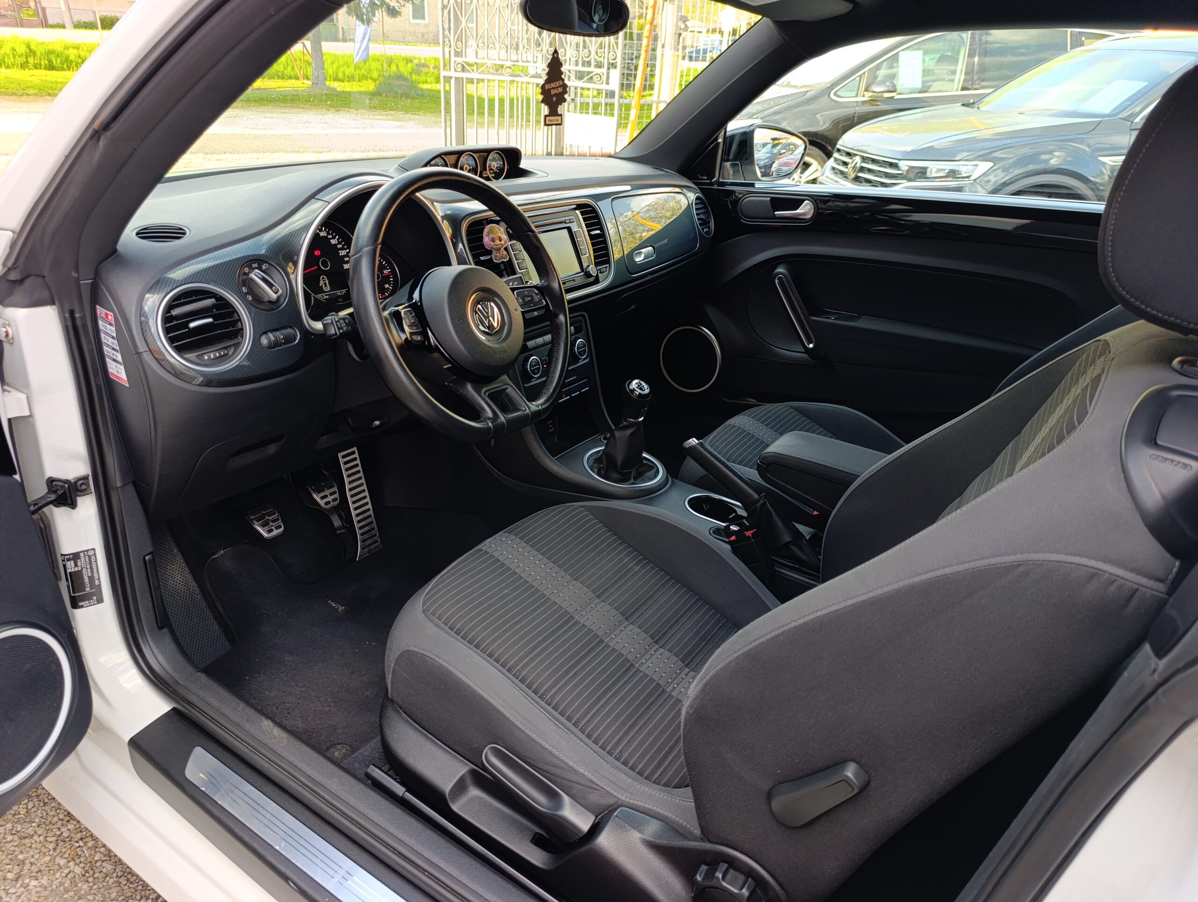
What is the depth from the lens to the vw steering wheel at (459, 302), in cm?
108.0
